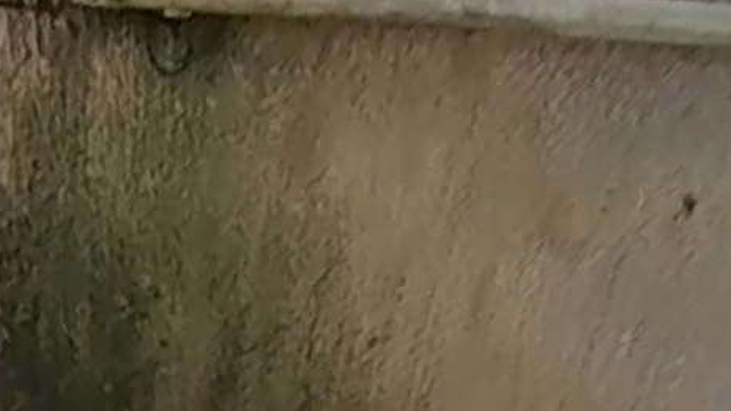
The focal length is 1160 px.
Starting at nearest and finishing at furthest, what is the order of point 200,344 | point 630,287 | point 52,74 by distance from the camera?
point 52,74
point 200,344
point 630,287

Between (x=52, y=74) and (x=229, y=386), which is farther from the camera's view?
(x=229, y=386)

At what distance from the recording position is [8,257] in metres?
0.627

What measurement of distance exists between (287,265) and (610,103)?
0.720 ft

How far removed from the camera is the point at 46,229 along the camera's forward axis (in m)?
0.632

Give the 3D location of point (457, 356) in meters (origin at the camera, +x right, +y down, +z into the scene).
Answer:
(0.057, 0.095, 0.729)

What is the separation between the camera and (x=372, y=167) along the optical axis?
0.681m

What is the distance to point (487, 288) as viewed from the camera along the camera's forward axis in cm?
72.8

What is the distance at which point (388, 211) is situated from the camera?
693mm

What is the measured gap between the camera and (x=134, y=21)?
2.037ft

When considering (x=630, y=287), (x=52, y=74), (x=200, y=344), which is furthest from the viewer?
(x=630, y=287)

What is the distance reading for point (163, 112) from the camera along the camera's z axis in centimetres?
63.6

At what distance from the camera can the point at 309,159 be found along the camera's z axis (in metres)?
0.668

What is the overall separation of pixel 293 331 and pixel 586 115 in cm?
22.0

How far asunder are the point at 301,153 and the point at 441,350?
15.8cm

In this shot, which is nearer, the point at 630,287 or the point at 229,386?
the point at 229,386

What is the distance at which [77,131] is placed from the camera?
62.5 centimetres

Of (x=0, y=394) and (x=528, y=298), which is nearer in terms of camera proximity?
(x=0, y=394)

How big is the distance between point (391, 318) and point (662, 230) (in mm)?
188

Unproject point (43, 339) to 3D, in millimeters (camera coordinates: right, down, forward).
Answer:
(-181, 75, 643)

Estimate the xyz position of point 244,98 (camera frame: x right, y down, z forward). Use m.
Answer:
(-0.067, -0.060, 0.649)

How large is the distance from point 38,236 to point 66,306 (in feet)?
0.143

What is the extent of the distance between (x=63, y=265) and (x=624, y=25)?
34.4cm
